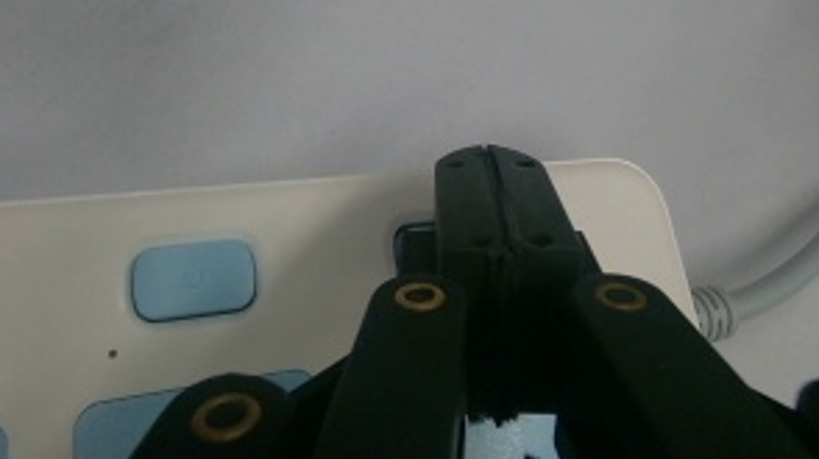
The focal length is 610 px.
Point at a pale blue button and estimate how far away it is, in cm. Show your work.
Location: (193, 276)
Edges: (132, 287), (254, 272)
Span in the image = sqrt((254 - 132)**2 + (287 - 272)**2) = 123 px
Actual span ~ 1.9 cm
Distance = focal length * actual span / span in the image = 610 * 1.9 / 123 = 9.4 cm
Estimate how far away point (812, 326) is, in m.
0.162
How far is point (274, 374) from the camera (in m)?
0.096
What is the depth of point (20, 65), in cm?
12.9
